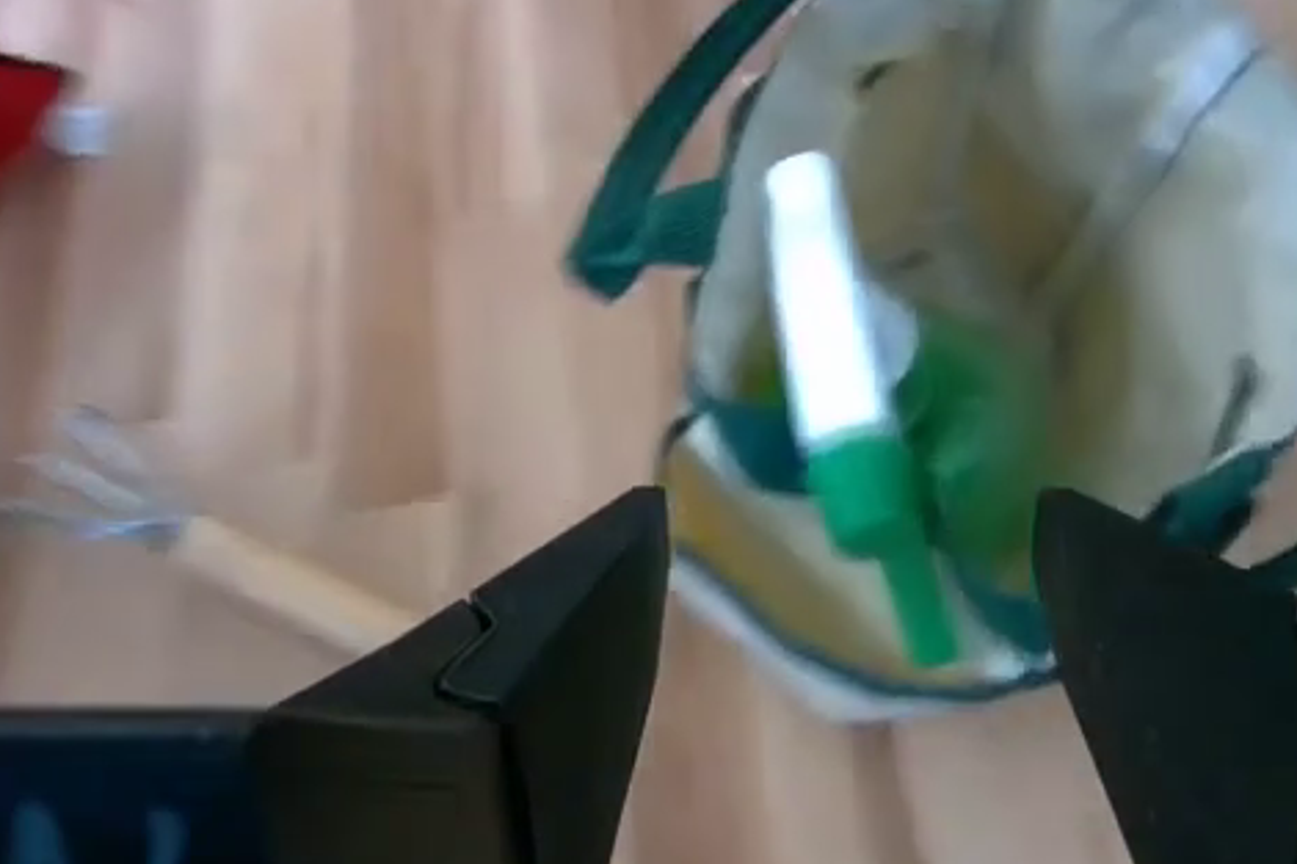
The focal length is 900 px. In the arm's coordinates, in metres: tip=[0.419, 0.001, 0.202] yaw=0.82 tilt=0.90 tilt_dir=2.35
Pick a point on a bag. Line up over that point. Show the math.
Bag: at (782, 564)
Where the gripper would land: (772, 785)
Error right in the picture: about -0.003 m
Error up in the picture: about 0.030 m
Picture right, in the arm's axes = (cos(yaw), sin(yaw)) = (cos(0.82), sin(0.82)) = (0.682, 0.731)
Picture up, in the arm's axes = (-sin(yaw), cos(yaw)) = (-0.731, 0.682)
Move = error right * picture right + error up * picture up = -0.003 * (0.682, 0.731) + 0.030 * (-0.731, 0.682) = (-0.024, 0.018) m
New position = tip + move = (0.419, 0.001) + (-0.024, 0.018) = (0.395, 0.019) m
Distance to move = sqrt((-0.024)^2 + 0.018^2) = 0.030 m
Already lined up (within 0.02 m)? 0.030 >= 0.02, so no
